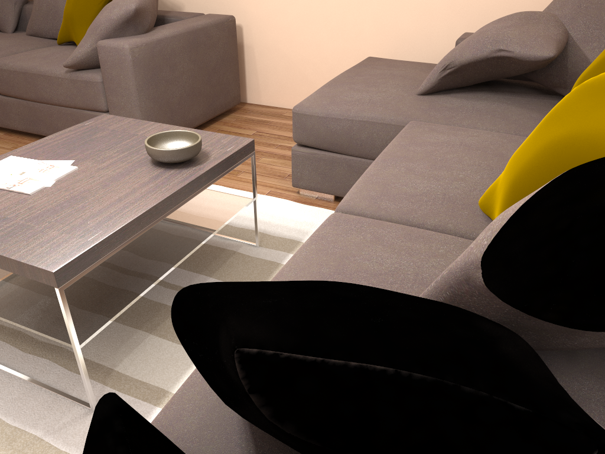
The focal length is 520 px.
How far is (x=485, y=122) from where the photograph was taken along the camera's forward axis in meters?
2.47

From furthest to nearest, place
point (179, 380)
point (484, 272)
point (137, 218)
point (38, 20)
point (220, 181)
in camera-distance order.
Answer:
point (38, 20) > point (220, 181) > point (179, 380) > point (137, 218) > point (484, 272)

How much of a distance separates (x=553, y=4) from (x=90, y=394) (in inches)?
115

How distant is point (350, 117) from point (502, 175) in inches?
50.5

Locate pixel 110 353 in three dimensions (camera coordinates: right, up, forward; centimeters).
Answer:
(-71, -47, 193)

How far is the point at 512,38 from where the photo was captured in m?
2.44

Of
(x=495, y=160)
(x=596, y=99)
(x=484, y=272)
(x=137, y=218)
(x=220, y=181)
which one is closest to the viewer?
(x=484, y=272)

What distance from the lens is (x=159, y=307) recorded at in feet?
7.09

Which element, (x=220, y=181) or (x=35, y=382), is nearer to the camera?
(x=35, y=382)

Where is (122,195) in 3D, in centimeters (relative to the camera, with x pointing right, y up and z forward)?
(-63, 11, 182)

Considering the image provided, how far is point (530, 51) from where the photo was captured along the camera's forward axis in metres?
2.35

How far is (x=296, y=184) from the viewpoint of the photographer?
3.01 metres

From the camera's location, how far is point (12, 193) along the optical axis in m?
1.84

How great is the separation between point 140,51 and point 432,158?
206 centimetres

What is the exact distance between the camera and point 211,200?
2416 millimetres

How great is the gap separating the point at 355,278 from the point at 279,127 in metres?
2.86

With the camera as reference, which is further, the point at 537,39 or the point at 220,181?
the point at 220,181

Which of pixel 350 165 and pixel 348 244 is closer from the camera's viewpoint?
pixel 348 244

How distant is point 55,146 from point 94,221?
2.48 feet

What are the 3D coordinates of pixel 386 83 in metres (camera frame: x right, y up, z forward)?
(0.47, 0.81, 2.95)

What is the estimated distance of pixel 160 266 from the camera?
1.95m

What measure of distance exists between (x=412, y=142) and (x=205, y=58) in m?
2.15

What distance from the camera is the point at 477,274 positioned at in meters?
0.88
